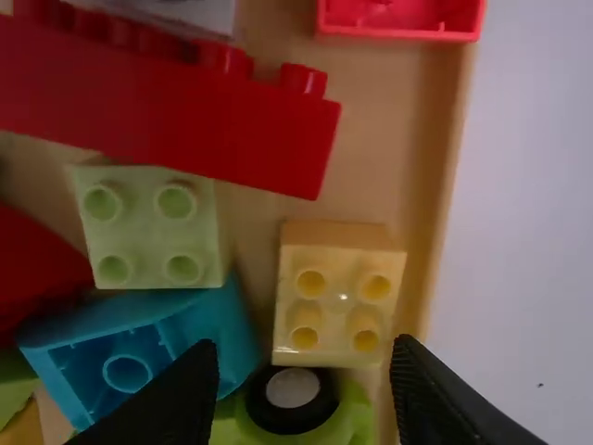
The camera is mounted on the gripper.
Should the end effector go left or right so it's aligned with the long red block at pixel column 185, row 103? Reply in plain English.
The long red block at pixel column 185, row 103 lies to the gripper's left.
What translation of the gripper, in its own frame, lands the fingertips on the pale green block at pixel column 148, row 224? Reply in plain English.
The fingertips will meet the pale green block at pixel column 148, row 224 after a gripper-frame move of 0.037 m to the left, 0.035 m up and 0.007 m forward.
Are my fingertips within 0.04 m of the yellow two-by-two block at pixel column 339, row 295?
Yep
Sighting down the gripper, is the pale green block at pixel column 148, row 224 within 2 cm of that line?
Nope
